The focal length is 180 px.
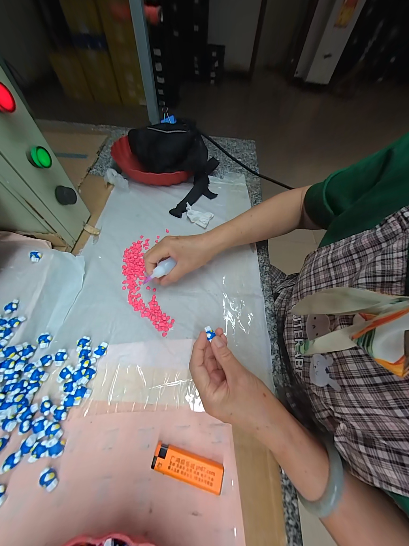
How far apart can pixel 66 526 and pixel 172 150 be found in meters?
0.64

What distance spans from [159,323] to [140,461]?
6.39 inches

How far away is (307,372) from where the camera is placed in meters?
0.21

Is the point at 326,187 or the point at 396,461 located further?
the point at 326,187

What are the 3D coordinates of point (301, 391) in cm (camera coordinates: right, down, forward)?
(14.5, 17.7, 26.5)

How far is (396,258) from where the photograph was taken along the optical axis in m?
0.17

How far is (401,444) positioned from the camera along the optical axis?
0.444 feet

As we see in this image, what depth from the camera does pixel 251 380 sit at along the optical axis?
20.1cm

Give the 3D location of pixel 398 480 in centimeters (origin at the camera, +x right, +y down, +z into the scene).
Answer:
(14.9, 15.9, 13.6)

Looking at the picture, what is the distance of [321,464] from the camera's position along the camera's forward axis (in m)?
0.18

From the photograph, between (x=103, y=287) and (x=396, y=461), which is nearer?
(x=396, y=461)

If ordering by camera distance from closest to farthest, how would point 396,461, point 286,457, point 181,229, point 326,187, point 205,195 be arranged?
point 396,461, point 286,457, point 326,187, point 181,229, point 205,195

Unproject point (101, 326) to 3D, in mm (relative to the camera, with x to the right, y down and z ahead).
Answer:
(-167, 86, 287)

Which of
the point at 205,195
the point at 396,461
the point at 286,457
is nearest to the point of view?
the point at 396,461

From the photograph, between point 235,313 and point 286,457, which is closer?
point 286,457

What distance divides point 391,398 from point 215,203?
0.44 metres

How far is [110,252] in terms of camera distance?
0.36 metres

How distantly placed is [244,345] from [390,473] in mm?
169

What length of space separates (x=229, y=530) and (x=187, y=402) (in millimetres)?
119

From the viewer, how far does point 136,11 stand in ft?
1.41

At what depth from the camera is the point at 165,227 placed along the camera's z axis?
0.40 meters

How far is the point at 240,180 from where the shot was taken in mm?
533

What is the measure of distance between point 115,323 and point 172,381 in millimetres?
129
